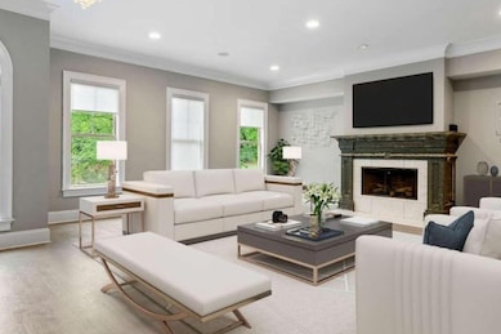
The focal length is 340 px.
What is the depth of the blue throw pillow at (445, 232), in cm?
186.7
